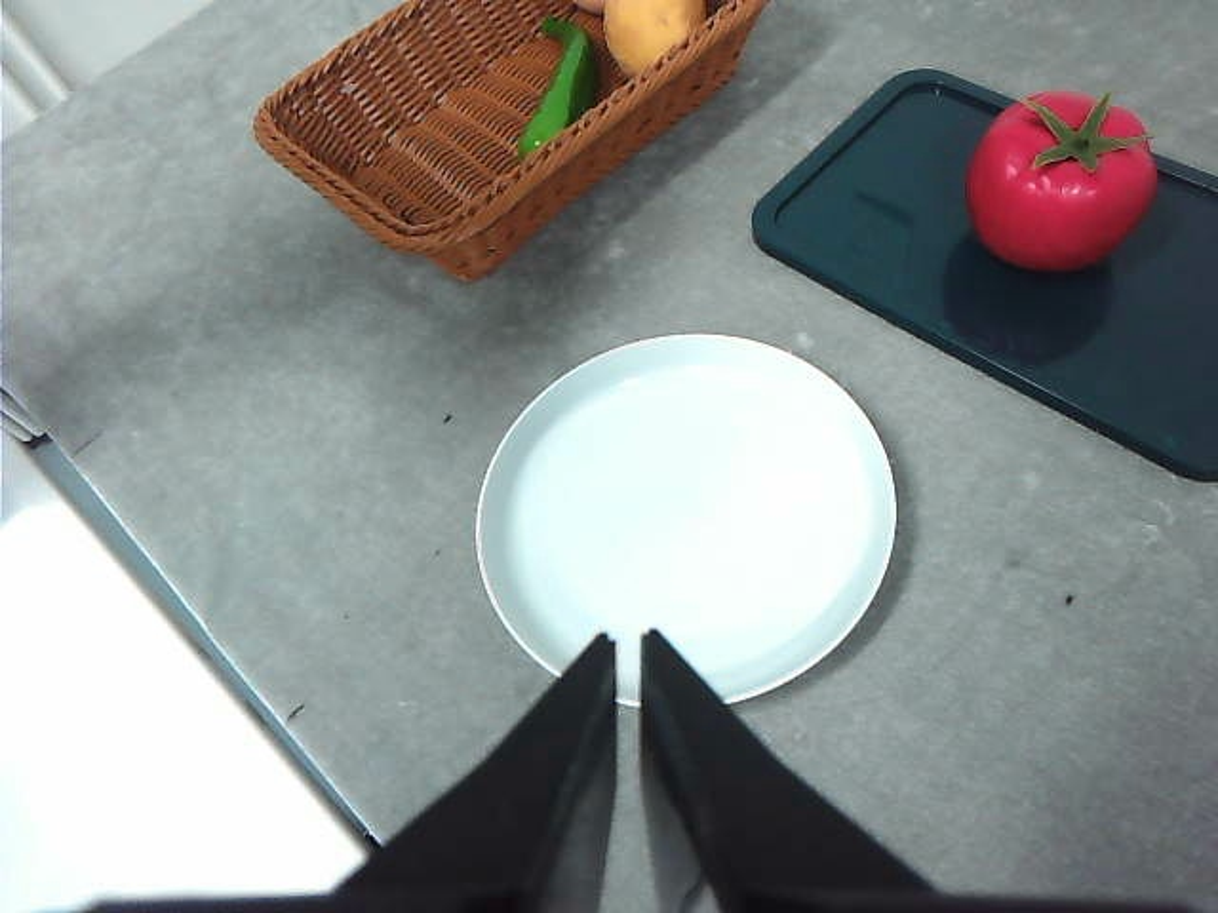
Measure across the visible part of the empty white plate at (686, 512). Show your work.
Real size ≈ 18.5 cm
Edge pixels: (476, 520), (895, 520)
Size in pixels = 895 - 476 = 419 px
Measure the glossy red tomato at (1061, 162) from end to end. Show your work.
Real size ≈ 8.0 cm
Edge pixels: (1061, 92), (1061, 271)
Size in pixels = 271 - 92 = 179 px
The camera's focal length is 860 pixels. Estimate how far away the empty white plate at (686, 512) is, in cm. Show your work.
Distance = focal length * real size / size in pixels = 860 * 18.5 / 419 = 38.0 cm
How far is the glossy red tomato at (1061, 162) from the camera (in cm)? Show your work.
Distance = focal length * real size / size in pixels = 860 * 8.0 / 179 = 38.4 cm
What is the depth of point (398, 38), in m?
0.542
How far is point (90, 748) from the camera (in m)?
0.388
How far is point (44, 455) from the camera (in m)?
0.493
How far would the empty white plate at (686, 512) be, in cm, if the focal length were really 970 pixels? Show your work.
Distance = focal length * real size / size in pixels = 970 * 18.5 / 419 = 42.8 cm
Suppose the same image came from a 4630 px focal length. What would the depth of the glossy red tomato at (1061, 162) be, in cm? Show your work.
Distance = focal length * real size / size in pixels = 4630 * 8.0 / 179 = 206.9 cm
